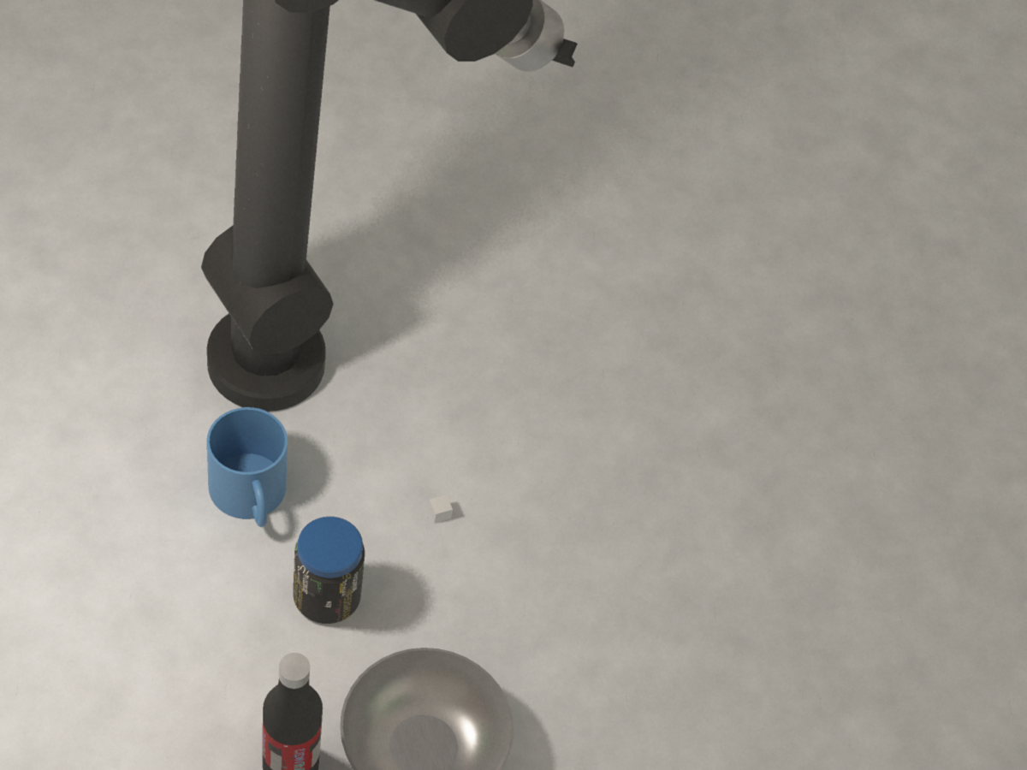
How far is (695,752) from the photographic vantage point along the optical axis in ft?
6.871

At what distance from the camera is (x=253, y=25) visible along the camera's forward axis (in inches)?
72.08

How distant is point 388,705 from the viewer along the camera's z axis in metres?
2.074

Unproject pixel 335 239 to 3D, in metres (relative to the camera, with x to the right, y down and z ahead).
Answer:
(-0.227, -0.186, 2.446)

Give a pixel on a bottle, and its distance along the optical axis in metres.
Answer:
[292, 719], 1.891 metres

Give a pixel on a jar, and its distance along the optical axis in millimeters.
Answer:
(328, 570), 2038 millimeters

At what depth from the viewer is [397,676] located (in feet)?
6.810

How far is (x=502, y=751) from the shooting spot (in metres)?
2.027

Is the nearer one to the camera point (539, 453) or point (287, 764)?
point (287, 764)

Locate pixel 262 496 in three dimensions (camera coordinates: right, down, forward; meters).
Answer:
(-0.279, 0.124, 2.123)

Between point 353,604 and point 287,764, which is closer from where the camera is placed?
point 287,764

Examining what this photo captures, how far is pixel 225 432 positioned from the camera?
2188 millimetres

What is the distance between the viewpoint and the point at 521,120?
2.599 metres

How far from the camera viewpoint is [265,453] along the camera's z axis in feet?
7.337

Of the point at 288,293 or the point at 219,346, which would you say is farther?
the point at 219,346

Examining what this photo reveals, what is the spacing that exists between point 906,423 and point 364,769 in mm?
825

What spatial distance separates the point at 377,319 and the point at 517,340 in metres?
0.175

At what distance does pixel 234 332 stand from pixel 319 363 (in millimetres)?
115

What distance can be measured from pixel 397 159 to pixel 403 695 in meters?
0.782
